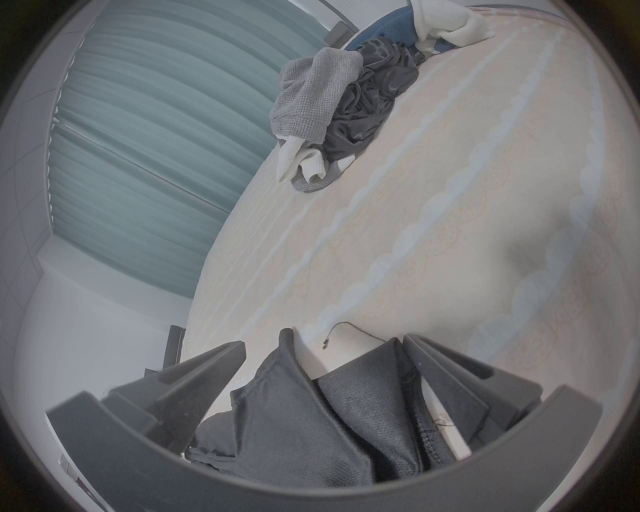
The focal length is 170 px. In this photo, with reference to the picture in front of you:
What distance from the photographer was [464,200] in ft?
0.29

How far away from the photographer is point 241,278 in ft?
1.13

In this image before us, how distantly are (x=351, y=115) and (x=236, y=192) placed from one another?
149.5 cm

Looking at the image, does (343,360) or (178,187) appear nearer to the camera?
(343,360)

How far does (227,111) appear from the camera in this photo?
921 mm

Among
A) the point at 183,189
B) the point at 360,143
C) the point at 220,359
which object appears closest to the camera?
the point at 220,359

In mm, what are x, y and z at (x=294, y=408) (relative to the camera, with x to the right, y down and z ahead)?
(-20, 118, 106)

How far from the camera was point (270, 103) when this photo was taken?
0.96 meters

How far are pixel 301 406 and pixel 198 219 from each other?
1822 millimetres

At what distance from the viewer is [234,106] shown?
91.6 cm

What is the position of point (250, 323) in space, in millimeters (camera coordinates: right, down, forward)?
(-103, 99, 235)

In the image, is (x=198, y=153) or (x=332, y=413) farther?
(x=198, y=153)

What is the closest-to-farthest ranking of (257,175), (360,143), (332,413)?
1. (332,413)
2. (360,143)
3. (257,175)

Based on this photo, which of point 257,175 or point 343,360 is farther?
point 257,175

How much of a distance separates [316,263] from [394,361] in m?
0.12

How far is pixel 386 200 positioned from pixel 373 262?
0.06 m

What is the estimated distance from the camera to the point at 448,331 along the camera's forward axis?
72 millimetres

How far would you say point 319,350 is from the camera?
0.420ft

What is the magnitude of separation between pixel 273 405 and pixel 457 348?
15.3 cm

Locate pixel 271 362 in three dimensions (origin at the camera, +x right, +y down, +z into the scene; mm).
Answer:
(-47, 104, 149)

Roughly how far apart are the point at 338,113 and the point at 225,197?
153.4 cm

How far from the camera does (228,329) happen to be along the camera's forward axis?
0.30 m

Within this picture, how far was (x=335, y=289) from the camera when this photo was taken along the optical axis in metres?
0.14
